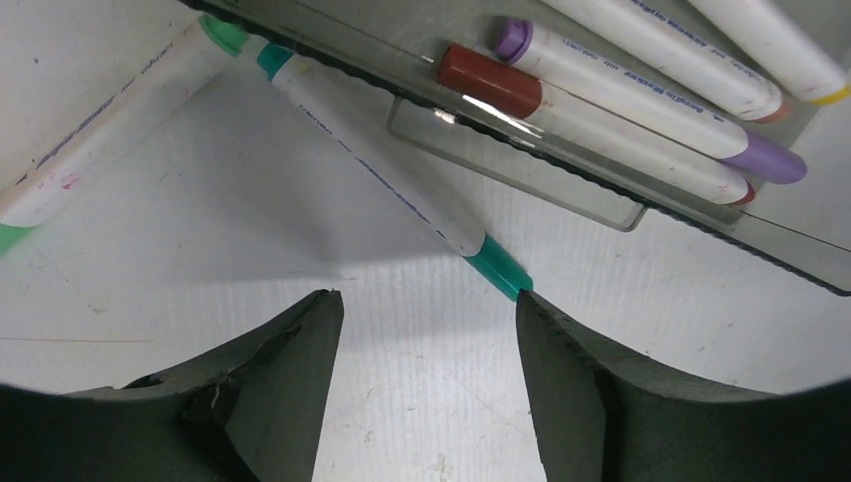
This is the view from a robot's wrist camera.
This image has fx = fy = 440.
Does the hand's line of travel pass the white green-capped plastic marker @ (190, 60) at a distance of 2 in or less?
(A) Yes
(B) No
(B) No
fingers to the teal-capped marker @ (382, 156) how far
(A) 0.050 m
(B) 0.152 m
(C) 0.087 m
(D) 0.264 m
(A) 0.050 m
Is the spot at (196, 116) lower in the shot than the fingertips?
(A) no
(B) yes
(A) no
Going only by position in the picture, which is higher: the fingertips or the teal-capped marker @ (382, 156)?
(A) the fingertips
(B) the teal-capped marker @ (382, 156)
(B) the teal-capped marker @ (382, 156)
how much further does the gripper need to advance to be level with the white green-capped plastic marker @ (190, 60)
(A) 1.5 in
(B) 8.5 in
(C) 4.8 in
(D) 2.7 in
(A) 1.5 in
